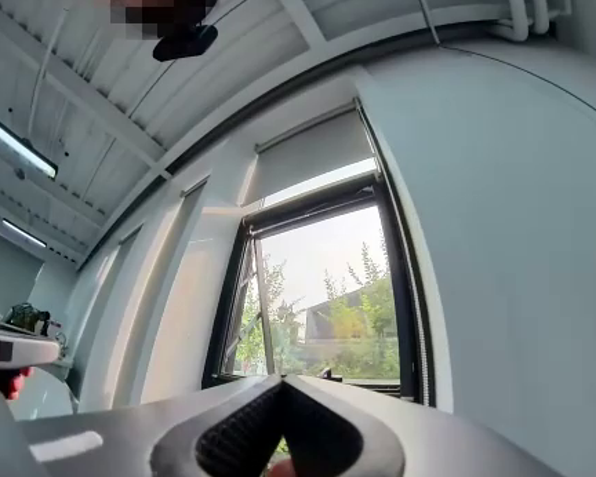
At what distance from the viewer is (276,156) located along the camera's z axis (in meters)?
1.322

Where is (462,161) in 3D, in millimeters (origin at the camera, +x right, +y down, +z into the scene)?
(353, -175, 391)

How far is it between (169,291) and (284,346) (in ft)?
2.028

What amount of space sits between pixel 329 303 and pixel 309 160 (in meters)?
0.735

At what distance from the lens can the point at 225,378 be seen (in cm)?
63.8

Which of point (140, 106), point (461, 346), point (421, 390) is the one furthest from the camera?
point (140, 106)

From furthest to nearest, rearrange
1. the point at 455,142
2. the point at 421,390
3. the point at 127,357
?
the point at 127,357 > the point at 455,142 > the point at 421,390

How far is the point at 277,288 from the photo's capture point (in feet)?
3.458

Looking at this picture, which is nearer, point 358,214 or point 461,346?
point 461,346

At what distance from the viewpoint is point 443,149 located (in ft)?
1.427

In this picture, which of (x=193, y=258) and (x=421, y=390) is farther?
(x=193, y=258)

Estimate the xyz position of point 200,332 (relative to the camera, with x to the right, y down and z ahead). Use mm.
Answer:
(-374, 357, 699)

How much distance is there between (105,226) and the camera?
258.8cm

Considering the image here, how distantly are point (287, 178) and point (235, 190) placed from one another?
0.299 meters

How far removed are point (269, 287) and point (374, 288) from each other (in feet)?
1.746

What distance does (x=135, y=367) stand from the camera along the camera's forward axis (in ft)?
2.792

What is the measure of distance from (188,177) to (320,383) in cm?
201.6

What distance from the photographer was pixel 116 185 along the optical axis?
7.095 ft

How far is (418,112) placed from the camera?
1.853 feet

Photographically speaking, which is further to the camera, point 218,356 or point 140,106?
point 140,106

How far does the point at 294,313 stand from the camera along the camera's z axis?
0.979 metres

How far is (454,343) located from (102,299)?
310.7cm

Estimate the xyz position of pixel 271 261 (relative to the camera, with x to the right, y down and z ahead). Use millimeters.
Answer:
(-144, 121, 1109)
